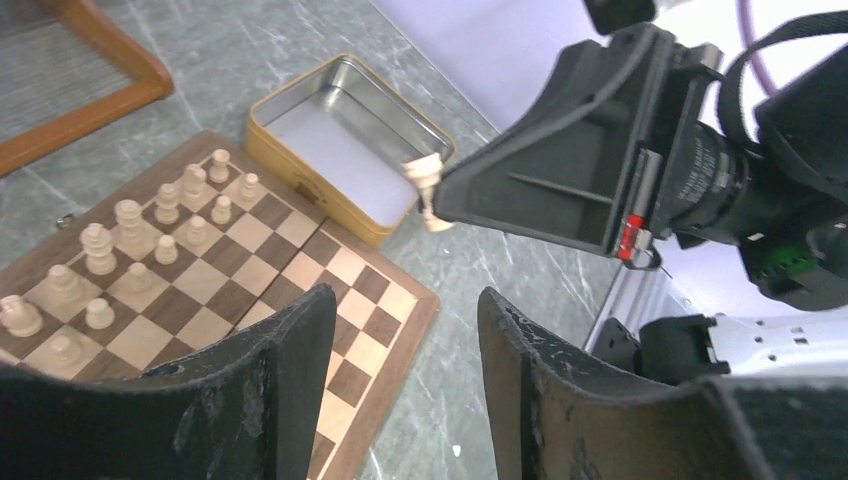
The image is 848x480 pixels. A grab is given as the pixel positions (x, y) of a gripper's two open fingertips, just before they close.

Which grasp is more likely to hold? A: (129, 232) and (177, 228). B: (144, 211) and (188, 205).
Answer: B

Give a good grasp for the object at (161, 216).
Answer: [[145, 211], [190, 209]]

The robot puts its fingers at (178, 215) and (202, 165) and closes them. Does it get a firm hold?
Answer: No

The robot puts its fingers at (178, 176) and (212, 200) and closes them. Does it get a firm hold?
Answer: Yes

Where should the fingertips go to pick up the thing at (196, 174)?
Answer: [[177, 180], [209, 198]]

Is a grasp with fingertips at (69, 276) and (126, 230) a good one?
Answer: Yes

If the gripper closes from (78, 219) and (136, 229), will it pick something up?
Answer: No

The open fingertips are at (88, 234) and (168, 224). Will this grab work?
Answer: No

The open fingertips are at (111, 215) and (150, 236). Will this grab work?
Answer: Yes

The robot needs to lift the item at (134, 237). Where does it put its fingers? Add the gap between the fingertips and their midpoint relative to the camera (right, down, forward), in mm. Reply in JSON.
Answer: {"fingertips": [[109, 230], [150, 223]], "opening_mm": 27, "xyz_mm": [-222, -12, 325]}

